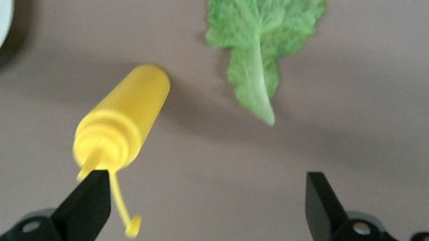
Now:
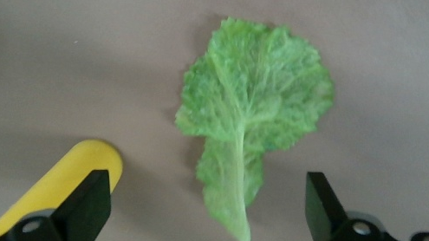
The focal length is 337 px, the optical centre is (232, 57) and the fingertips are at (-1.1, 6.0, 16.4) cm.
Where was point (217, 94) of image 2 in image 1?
[235, 14]
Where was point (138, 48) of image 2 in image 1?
out of view
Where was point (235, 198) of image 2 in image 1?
[259, 90]
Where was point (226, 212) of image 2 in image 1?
[254, 102]
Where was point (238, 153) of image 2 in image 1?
[257, 56]
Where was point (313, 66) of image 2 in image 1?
out of view
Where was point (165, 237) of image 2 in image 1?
[210, 135]
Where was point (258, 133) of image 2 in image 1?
[271, 42]
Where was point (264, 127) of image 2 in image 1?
[275, 37]
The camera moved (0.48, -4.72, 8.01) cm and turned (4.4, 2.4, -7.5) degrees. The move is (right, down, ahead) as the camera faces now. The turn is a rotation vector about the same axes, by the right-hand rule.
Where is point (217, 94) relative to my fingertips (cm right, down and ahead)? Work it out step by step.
Match in image 1: (235, 14)
Lens distortion: small
Without the rotation = (235, 14) rotated by (-4.4, -2.4, 7.5) degrees = (225, 40)
Disparity in y = 40 − 94 = -54 px
Pixels from centre = 40 − 57 = -17 px
Depth = (focal length × move down − pixels from centre × move ahead) ÷ disparity = (337 × (-4.72) − (-17) × 8.01) ÷ (-54) = (-1590.64 − (-136.17)) ÷ (-54) = -1454.47 ÷ (-54) = 26.9 cm
Right of the camera = (x − centre x) × depth ÷ focal length = (217 − 232) × 26.9 ÷ 337 = -1.2 cm
Down from the camera = (y − centre y) × depth ÷ focal length = (94 − 57) × 26.9 ÷ 337 = 3.0 cm
From the fingertips = (right, down, depth) − fingertips = (-1.2, 3.0, 26.9) − (-1.1, 6.0, 16.4) = (-0.1, -3.0, 10.5) cm
If I closed now, would that point be between the fingertips? no
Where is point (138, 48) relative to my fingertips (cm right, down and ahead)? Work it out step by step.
Match in image 1: out of view, so can't triangulate
Depth ≈ 27.1 cm
Right of the camera = (x − centre x) × depth ÷ focal length = (138 − 232) × 27.1 ÷ 337 = -7.6 cm
Down from the camera = (y − centre y) × depth ÷ focal length = (48 − 57) × 27.1 ÷ 337 = -0.7 cm
From the fingertips = (right, down, depth) − fingertips = (-7.6, -0.7, 27.1) − (-1.1, 6.0, 16.4) = (-6.5, -6.7, 10.7) cm
If I closed now, would that point be between the fingertips? no
